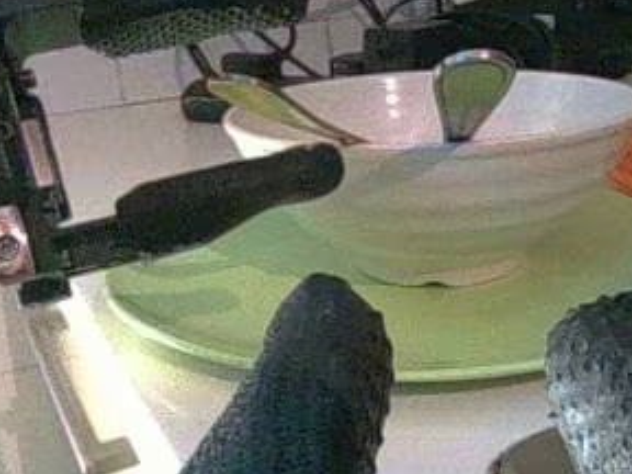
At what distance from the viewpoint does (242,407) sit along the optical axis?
0.259 ft

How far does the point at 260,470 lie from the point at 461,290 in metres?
0.253

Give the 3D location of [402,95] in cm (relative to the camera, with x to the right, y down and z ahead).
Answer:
(3.9, -6.3, 39.4)

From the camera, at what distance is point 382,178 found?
10.88 inches

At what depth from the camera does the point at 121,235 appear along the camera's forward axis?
0.735 ft

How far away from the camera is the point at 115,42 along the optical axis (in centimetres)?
24.0

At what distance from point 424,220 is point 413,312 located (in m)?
0.035

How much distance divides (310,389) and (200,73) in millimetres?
769

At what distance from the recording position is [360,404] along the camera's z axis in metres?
0.084

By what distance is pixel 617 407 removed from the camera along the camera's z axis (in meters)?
0.079

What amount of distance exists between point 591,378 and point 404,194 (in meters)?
0.196

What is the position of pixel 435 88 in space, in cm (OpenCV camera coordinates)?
(3.2, -4.0, 23.6)

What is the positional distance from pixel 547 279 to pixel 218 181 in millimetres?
140

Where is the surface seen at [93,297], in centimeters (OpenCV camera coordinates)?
(-8.5, 2.3, 35.0)

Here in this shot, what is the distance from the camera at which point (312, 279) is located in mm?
102

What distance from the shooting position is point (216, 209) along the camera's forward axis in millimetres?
233

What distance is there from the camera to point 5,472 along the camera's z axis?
2.930ft
